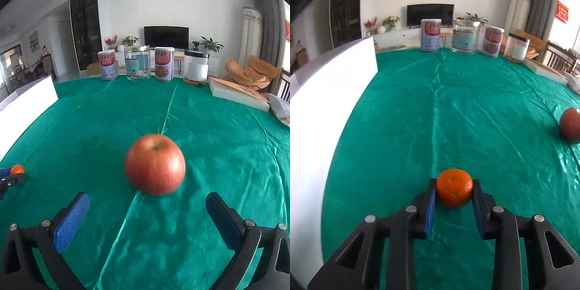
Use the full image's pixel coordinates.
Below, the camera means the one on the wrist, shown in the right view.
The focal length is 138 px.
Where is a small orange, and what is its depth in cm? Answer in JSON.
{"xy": [454, 190], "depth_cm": 10.3}
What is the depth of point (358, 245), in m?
0.047
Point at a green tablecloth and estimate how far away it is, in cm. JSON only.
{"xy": [455, 100], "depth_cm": 21.2}
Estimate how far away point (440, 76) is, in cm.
26.2
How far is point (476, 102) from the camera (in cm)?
21.5
